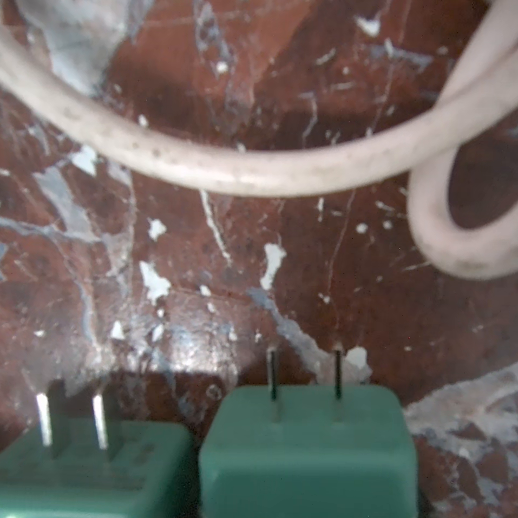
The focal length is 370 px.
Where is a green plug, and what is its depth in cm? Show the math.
Pixel: (306, 453)
Edges: (200, 479), (417, 479)
Apparent size = 417 - 200 = 217 px
Actual size ≈ 4.0 cm
Depth = focal length * actual size / apparent size = 370 * 4.0 / 217 = 6.8 cm
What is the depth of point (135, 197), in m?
0.08
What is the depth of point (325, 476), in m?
0.07
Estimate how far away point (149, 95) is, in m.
0.08
